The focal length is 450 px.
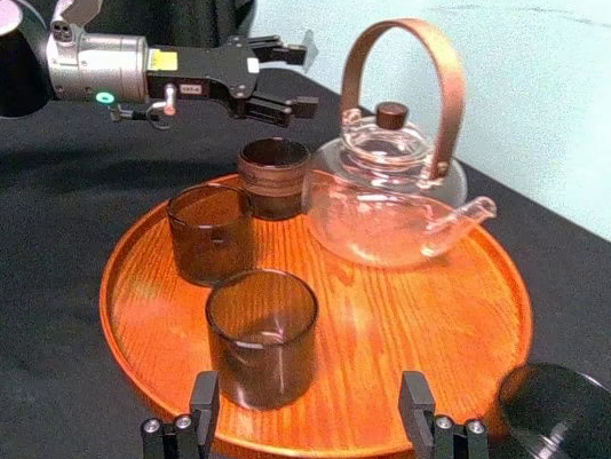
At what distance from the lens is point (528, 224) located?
0.457 m

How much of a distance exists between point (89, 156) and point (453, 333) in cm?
47.3

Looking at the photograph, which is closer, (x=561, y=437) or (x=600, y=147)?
(x=561, y=437)

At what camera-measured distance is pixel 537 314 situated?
0.349 metres

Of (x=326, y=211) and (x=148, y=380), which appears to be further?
(x=326, y=211)

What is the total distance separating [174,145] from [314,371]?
0.402 metres

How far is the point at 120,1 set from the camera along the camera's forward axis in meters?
0.919

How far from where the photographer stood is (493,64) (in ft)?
1.694

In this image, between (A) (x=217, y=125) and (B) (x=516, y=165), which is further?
(A) (x=217, y=125)

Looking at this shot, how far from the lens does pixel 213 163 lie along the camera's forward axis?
1.808 ft

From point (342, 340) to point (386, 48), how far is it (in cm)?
49.6

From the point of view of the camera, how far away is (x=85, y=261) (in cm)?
38.3

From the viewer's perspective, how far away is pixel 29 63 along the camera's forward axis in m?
0.359

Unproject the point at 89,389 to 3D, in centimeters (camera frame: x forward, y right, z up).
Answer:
(27.6, -13.7, -10.2)

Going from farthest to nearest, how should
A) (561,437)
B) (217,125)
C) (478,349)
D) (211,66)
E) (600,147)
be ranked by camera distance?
(217,125) > (600,147) > (211,66) > (478,349) > (561,437)

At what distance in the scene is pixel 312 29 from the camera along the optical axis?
825 millimetres

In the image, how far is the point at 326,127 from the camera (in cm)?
65.9

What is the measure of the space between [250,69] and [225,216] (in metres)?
0.136

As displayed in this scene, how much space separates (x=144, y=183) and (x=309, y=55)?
0.482 m

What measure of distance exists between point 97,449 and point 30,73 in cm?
29.7

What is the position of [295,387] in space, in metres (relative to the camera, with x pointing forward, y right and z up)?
(0.262, -0.006, -0.093)

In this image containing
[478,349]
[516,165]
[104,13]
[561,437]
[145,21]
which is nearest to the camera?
[561,437]

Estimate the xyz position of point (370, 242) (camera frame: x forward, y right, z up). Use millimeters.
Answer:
(364, 52, -10)
